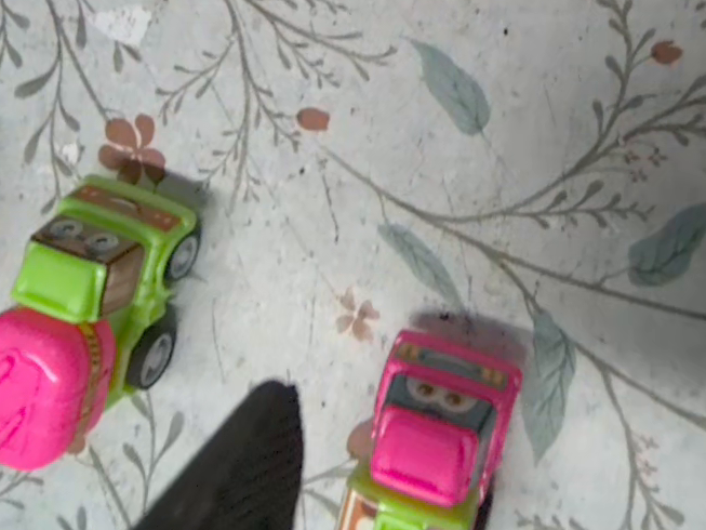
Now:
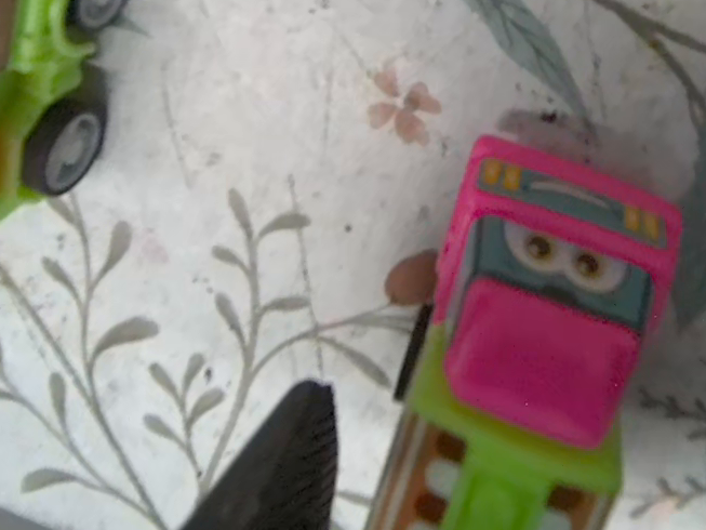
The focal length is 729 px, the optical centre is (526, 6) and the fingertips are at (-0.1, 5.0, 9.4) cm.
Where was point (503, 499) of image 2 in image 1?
out of view
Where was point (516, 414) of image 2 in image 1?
[405, 488]
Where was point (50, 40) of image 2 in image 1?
[154, 286]
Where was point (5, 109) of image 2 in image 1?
[124, 331]
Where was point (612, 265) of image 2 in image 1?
[468, 399]
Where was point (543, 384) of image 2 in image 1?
[422, 468]
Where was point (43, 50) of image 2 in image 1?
[150, 292]
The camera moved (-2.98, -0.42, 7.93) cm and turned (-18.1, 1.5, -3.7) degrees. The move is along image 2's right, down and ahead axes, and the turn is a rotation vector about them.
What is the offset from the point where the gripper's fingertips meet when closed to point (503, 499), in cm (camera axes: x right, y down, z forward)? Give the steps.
Same point in image 1: out of view, so can't triangulate
Depth ≈ 7.8 cm
Right of the camera ≈ -0.2 cm
Down from the camera ≈ 4.9 cm
From the fingertips = (right, down, depth) − fingertips = (-0.2, 4.9, 7.8) − (-0.1, 5.0, 9.4) = (-0.1, -0.1, -1.6) cm
Between the fingers? yes
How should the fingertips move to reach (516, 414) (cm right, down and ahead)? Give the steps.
Same point in image 1: (405, 488)
Lens distortion: small, but non-square pixels can throw off triangulation
Depth ≈ 7.8 cm
Right of the camera ≈ -0.1 cm
Down from the camera ≈ 4.1 cm
From the fingertips = (right, down, depth) − fingertips = (-0.1, 4.1, 7.8) − (-0.1, 5.0, 9.4) = (0.0, -0.9, -1.6) cm
Between the fingers? maybe
